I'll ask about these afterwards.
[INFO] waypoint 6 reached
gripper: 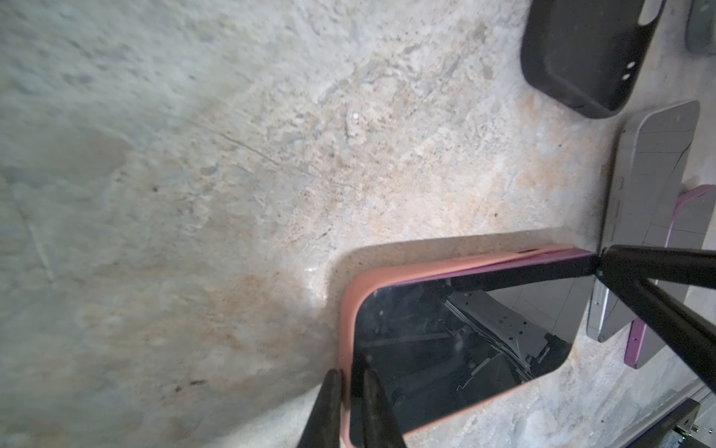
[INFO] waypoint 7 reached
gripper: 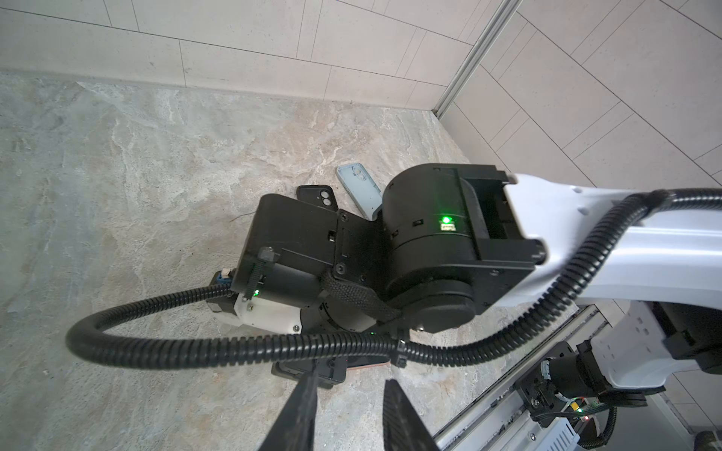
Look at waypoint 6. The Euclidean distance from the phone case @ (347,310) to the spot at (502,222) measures 8.9 cm.
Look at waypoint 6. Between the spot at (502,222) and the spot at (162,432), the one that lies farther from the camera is the spot at (502,222).
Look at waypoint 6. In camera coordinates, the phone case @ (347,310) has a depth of 8.9 cm.
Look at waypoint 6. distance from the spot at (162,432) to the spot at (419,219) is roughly 11.2 cm
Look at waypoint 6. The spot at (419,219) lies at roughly 10.2 cm from the camera.
